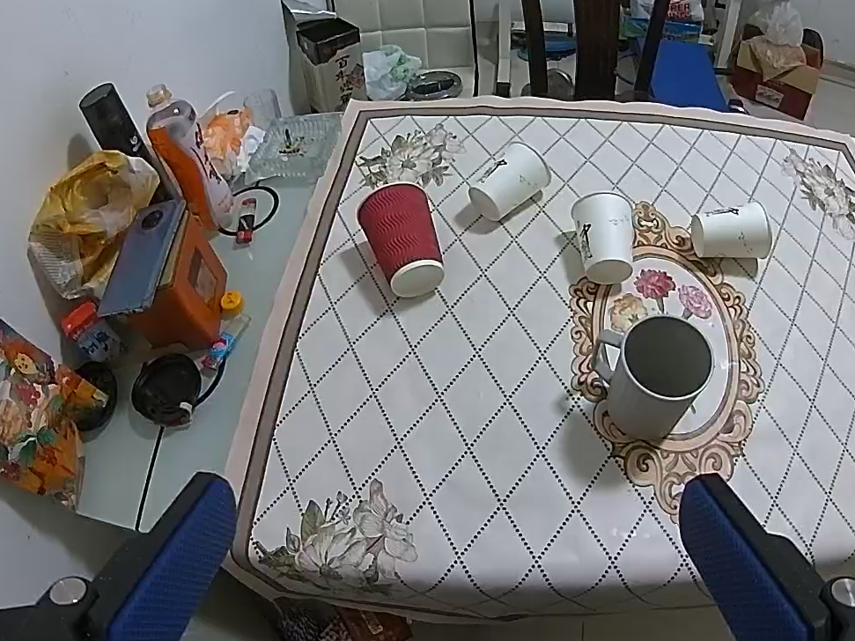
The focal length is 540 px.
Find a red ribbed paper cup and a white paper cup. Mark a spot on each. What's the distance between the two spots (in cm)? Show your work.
Red ribbed paper cup: at (402, 239), depth ≈ 59.0 cm
White paper cup: at (602, 237), depth ≈ 58.5 cm
Offset in the image plane ≈ 22.2 cm
Depth offset = 59.0 − 58.5 = 0.5 cm
Total distance = √(offset in the image plane² + depth offset²) = √(22.2² + 0.5²) = 22.2 cm
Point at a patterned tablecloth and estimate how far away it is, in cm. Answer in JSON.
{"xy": [451, 408], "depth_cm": 54.3}
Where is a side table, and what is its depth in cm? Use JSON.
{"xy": [275, 215], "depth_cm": 73.6}
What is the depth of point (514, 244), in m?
0.664
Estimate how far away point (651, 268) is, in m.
0.627
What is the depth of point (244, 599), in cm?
67.3
